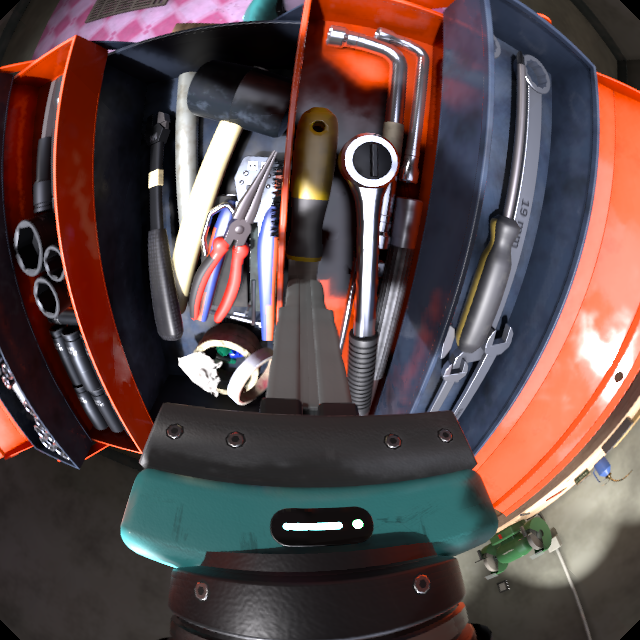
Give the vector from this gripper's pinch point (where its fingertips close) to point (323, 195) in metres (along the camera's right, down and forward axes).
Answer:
(0.012, -0.057, -0.019)

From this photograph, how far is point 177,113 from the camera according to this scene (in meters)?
0.18

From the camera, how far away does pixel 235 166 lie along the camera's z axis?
0.762ft

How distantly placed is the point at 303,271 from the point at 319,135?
9.1 centimetres

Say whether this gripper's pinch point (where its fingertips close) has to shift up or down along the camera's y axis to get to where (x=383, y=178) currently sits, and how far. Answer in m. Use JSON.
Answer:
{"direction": "up", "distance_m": 0.063}

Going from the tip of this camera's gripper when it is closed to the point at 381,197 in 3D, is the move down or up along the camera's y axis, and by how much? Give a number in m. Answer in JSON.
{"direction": "up", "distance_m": 0.054}

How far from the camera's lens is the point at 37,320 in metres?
0.16

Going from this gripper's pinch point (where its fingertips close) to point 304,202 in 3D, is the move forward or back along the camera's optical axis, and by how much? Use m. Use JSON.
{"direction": "back", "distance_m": 0.018}

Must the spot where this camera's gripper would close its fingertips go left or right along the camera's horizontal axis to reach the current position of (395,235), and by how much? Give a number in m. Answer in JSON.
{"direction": "right", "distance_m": 0.061}

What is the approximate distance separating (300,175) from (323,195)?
0.061 feet

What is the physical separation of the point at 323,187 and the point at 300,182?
14 millimetres

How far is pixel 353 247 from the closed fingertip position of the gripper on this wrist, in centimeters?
5.1

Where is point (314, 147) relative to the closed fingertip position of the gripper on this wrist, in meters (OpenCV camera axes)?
(0.007, -0.082, -0.036)

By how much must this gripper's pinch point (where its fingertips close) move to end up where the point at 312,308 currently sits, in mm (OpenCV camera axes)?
(6, 12, -37)

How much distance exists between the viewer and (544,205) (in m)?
0.12

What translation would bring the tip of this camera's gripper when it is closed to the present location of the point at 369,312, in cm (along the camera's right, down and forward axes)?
(4.4, 1.3, 1.1)

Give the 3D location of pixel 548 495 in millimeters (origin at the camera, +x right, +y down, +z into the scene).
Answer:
(862, 662, 567)

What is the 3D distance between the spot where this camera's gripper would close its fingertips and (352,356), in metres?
0.06

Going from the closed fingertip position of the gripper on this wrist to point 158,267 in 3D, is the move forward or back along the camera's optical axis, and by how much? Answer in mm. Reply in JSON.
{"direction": "forward", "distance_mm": 54}

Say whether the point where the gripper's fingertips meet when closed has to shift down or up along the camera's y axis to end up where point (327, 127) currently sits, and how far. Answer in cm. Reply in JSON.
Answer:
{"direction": "up", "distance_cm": 9.4}
